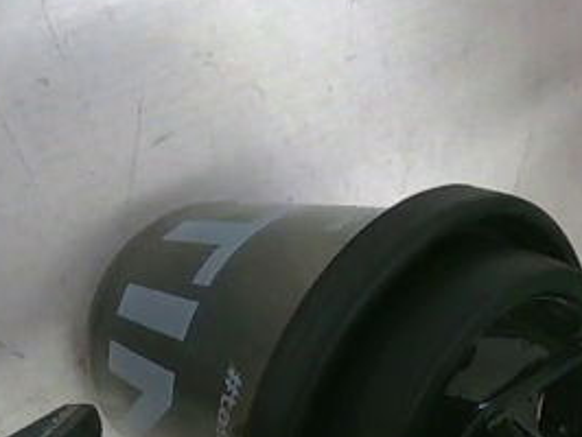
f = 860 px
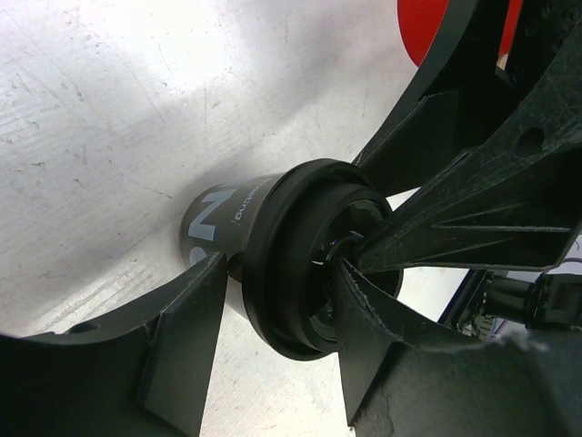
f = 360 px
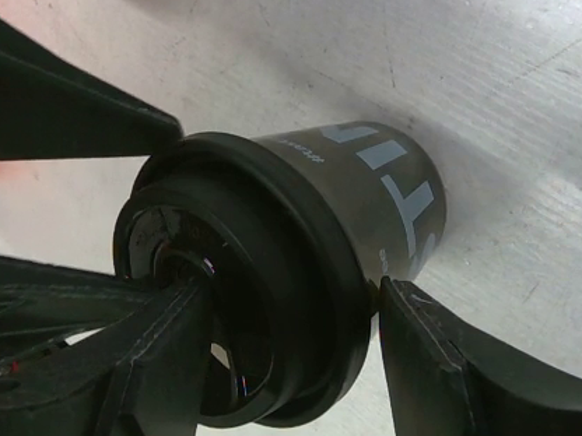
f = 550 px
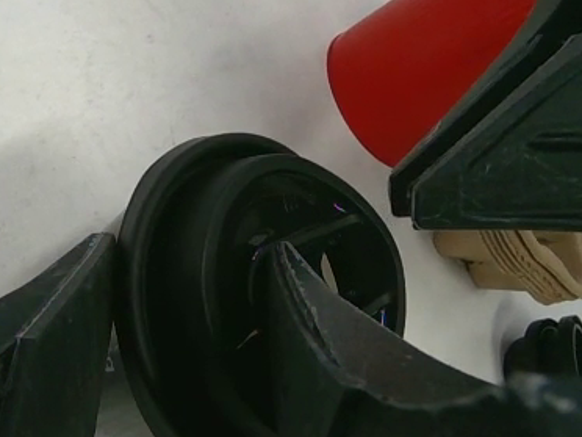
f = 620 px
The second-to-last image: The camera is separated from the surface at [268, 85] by 253 mm.
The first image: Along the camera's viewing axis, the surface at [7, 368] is 196 mm out.
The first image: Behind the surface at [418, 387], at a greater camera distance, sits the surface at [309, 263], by 24 mm.
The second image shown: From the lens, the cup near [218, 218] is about 172 mm away.
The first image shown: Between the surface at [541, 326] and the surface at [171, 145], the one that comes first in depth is the surface at [541, 326].
